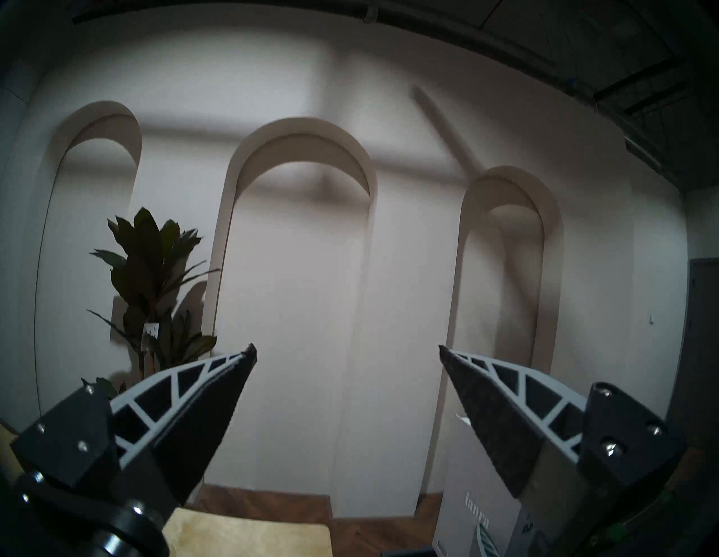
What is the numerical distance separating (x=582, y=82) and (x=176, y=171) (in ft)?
10.009

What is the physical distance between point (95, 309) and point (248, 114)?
1.433m

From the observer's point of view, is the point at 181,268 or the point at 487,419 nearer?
the point at 487,419

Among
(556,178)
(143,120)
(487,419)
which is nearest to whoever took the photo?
(487,419)

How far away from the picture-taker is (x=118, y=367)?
1.232 metres

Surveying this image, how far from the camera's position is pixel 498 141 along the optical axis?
1.607 meters

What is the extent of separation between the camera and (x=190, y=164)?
1309mm

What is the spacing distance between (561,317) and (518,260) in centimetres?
47.1

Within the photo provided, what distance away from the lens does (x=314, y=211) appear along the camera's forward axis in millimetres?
1597

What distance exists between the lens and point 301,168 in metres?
1.592

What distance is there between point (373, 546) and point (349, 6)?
10.168 ft

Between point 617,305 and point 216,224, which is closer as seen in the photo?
point 216,224

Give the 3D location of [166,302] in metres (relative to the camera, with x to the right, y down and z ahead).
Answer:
(-0.929, 0.126, 1.271)

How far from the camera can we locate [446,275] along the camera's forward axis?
1.516m

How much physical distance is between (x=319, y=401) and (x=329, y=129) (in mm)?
1572

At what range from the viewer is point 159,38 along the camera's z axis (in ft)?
4.203

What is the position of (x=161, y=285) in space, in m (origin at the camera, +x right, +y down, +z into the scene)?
(-0.858, 0.039, 1.142)

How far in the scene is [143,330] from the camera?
1.082m

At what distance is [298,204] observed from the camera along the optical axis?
1.584 meters

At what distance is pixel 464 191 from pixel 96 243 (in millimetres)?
2210

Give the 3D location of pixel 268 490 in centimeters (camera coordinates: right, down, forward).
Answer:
(-52.9, 131.6, 150.7)

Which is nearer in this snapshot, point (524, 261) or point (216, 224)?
point (216, 224)

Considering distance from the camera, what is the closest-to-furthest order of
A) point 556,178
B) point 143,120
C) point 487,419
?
1. point 487,419
2. point 143,120
3. point 556,178
